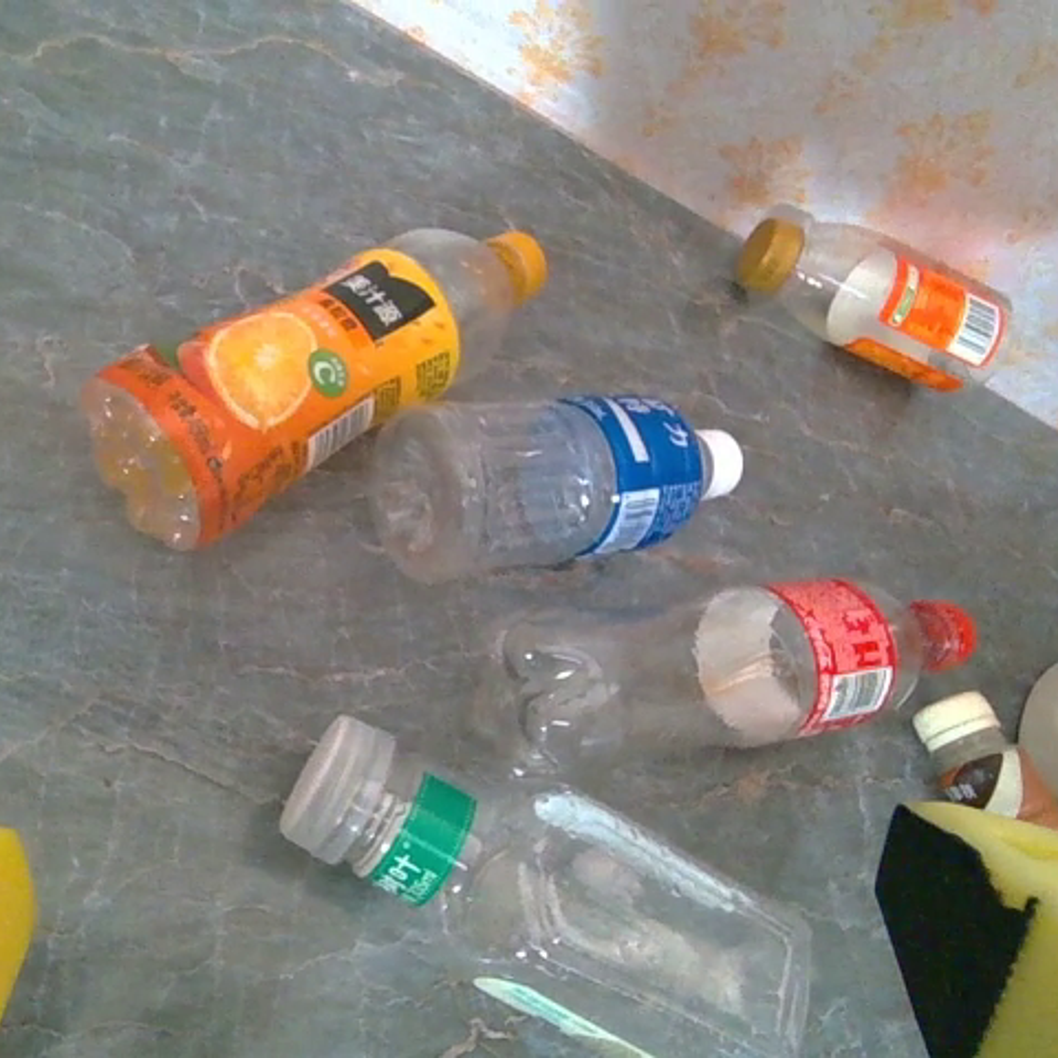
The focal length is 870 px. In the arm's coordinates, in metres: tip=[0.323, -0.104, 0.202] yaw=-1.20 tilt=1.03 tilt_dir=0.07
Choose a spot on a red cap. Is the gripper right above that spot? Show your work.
Red cap: pixel (946, 635)
Spot straight below the gripper: (164, 951)
Error right in the image ≈ 0.308 m
Error up in the image ≈ 0.129 m
Image right, in the arm's axes = (cos(yaw), sin(yaw)) = (cos(-1.20), sin(-1.20)) = (0.362, -0.932)
Image up, in the arm's axes = (-sin(yaw), cos(yaw)) = (0.932, 0.362)
Move = error right × image right + error up × image up = 0.308 × (0.362, -0.932) + 0.129 × (0.932, 0.362) = (0.232, -0.240) m
New position = tip + move = (0.323, -0.104) + (0.232, -0.240) = (0.555, -0.344) m
Length of the move = √(0.232² + (-0.240)²) = 0.334 m
Lined up (within 0.02 m)? 0.334 ≥ 0.02, so no
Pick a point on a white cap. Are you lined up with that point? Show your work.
White cap: pixel (724, 463)
Spot straight below the gripper: (164, 951)
Error right in the image ≈ 0.195 m
Error up in the image ≈ 0.189 m
Image right, in the arm's axes = (cos(yaw), sin(yaw)) = (cos(-1.20), sin(-1.20)) = (0.362, -0.932)
Image up, in the arm's axes = (-sin(yaw), cos(yaw)) = (0.932, 0.362)
Move = error right × image right + error up × image up = 0.195 × (0.362, -0.932) + 0.189 × (0.932, 0.362) = (0.247, -0.113) m
New position = tip + move = (0.323, -0.104) + (0.247, -0.113) = (0.570, -0.217) m
Length of the move = √(0.247² + (-0.113)²) = 0.272 m
Lined up (within 0.02 m)? 0.272 ≥ 0.02, so no
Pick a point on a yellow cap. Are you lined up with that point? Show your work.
Yellow cap: pixel (521, 263)
Spot straight below the gripper: (164, 951)
Error right in the image ≈ 0.100 m
Error up in the image ≈ 0.265 m
Image right, in the arm's axes = (cos(yaw), sin(yaw)) = (cos(-1.20), sin(-1.20)) = (0.362, -0.932)
Image up, in the arm's axes = (-sin(yaw), cos(yaw)) = (0.932, 0.362)
Move = error right × image right + error up × image up = 0.100 × (0.362, -0.932) + 0.265 × (0.932, 0.362) = (0.283, 0.003) m
New position = tip + move = (0.323, -0.104) + (0.283, 0.003) = (0.606, -0.101) m
Length of the move = √(0.283² + 0.003²) = 0.283 m
Lined up (within 0.02 m)? 0.283 ≥ 0.02, so no
